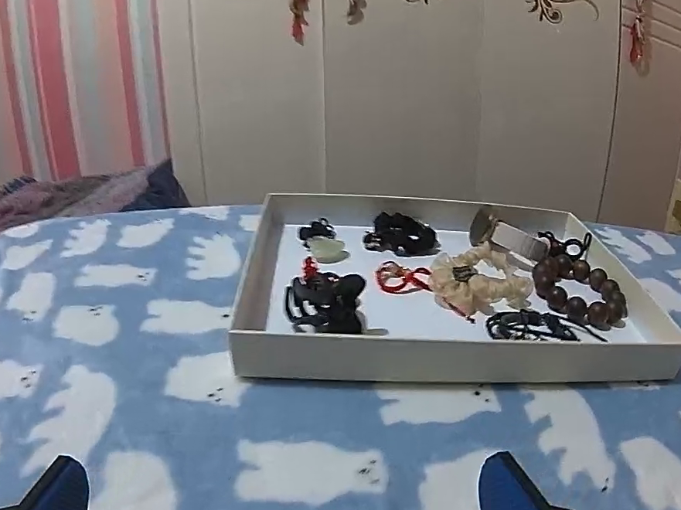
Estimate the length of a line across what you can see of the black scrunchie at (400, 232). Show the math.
Real size ≈ 6.4 cm
Edge pixels: (372, 228), (439, 242)
Apparent size = √((439 − 372)² + (242 − 228)²) = 68 px
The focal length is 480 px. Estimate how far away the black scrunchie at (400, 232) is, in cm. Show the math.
Depth = focal length × real size ÷ apparent size = 480 × 6.4 ÷ 68 = 45.2 cm
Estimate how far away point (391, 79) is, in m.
1.011
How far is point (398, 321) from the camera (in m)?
0.335
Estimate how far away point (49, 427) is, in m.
0.256
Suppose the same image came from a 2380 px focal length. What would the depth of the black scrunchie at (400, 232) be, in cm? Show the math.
Depth = focal length × real size ÷ apparent size = 2380 × 6.4 ÷ 68 = 224.0 cm
